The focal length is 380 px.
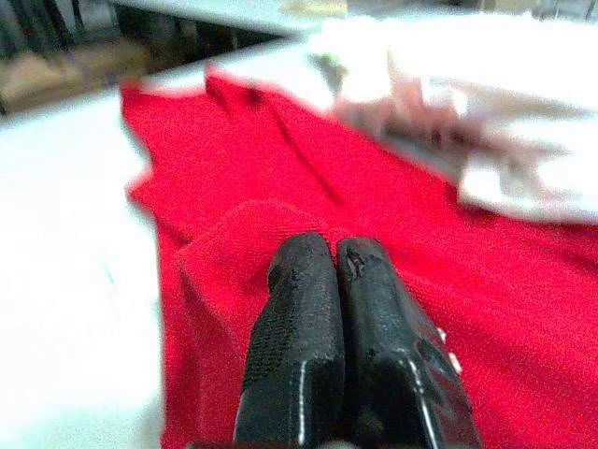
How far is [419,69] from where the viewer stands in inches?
9.78

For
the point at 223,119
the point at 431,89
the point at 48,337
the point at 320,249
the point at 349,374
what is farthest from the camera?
the point at 223,119

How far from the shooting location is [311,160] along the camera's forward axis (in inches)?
10.37

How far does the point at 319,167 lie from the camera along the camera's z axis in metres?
0.257

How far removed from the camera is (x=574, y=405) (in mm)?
102

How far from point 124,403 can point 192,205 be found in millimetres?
122

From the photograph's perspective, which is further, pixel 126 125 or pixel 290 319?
pixel 126 125

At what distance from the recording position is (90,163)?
30.1 cm

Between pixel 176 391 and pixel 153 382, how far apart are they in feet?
0.041

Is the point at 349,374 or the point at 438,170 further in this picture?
the point at 438,170

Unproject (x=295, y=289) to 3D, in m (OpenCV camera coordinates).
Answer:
(-0.001, 0.011, 0.068)

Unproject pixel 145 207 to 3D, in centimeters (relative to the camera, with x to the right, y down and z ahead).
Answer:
(-10.1, -1.2, 24.9)

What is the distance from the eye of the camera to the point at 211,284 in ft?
0.439

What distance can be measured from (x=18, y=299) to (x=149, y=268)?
0.064 meters

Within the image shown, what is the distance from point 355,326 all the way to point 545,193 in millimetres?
179

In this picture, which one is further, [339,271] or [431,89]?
[431,89]

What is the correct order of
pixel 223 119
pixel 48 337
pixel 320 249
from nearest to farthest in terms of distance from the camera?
pixel 320 249 < pixel 48 337 < pixel 223 119

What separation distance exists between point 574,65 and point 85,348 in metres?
0.291

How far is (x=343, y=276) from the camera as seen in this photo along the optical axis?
78mm

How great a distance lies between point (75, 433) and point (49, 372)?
0.107 ft

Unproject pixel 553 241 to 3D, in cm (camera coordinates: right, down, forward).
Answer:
(12.5, 0.8, 18.8)

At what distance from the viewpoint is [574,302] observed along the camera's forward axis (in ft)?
0.497

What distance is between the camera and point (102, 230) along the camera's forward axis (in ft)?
0.771
